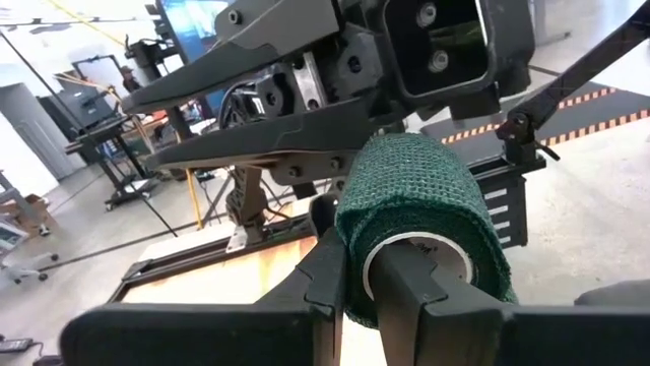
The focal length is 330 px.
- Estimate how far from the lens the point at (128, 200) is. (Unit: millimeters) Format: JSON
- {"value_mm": 3942}
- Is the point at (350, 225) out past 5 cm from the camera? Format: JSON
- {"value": true}
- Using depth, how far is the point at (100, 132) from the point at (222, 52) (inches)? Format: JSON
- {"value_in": 156.4}
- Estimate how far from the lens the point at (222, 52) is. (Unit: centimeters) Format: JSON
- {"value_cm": 12.4}
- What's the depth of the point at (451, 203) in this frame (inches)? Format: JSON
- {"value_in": 3.3}
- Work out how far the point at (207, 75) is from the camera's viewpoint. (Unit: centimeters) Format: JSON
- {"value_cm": 12.7}
